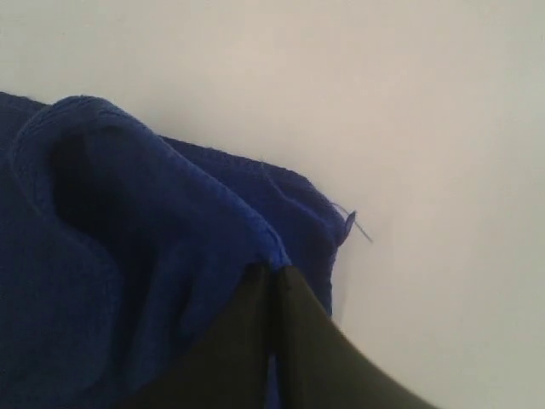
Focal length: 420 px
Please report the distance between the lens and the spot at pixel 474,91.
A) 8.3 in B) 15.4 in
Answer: A) 8.3 in
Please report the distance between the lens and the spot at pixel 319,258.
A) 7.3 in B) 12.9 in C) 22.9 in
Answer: A) 7.3 in
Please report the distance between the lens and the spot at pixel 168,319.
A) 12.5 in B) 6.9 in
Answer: B) 6.9 in
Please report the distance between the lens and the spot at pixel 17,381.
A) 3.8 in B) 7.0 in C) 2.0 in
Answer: B) 7.0 in
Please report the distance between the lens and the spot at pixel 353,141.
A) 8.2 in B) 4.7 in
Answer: A) 8.2 in
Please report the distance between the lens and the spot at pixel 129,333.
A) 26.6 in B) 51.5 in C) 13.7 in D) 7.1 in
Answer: D) 7.1 in
